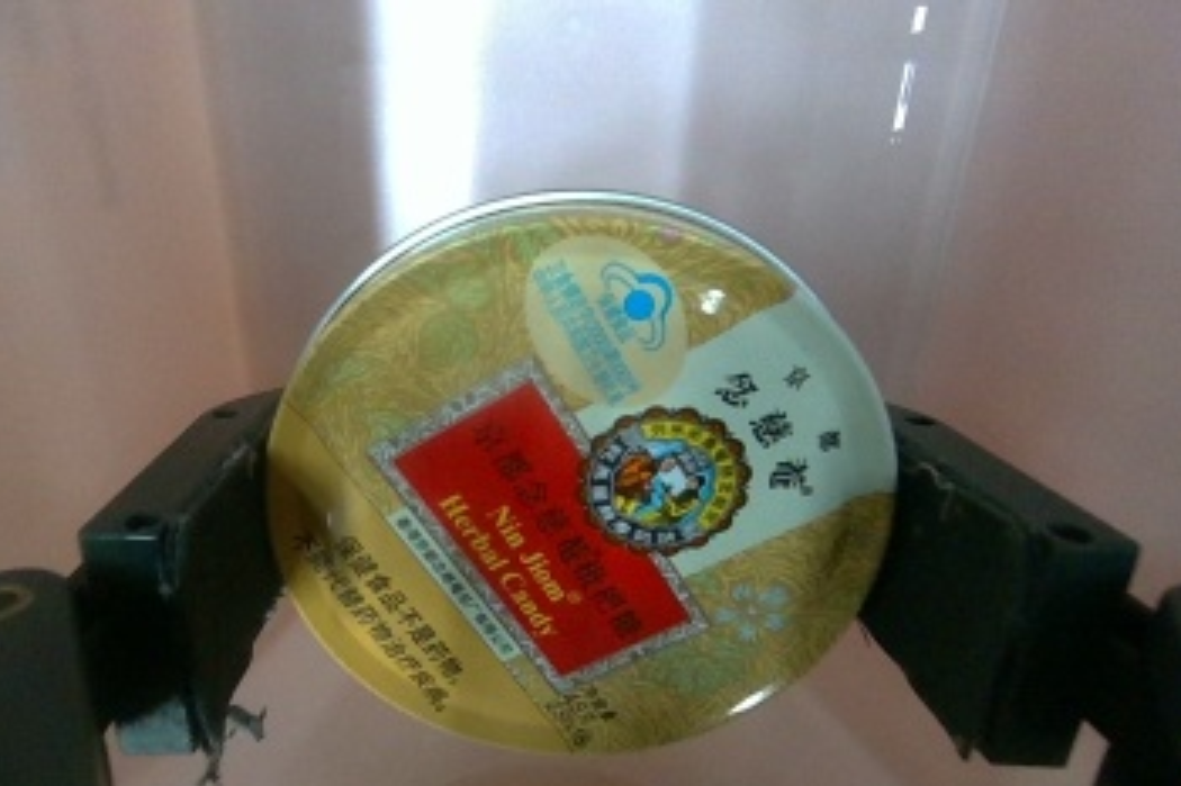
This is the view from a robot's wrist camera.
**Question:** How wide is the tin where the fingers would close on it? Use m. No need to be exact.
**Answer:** 0.07 m

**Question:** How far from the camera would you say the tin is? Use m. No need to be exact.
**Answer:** 0.08 m

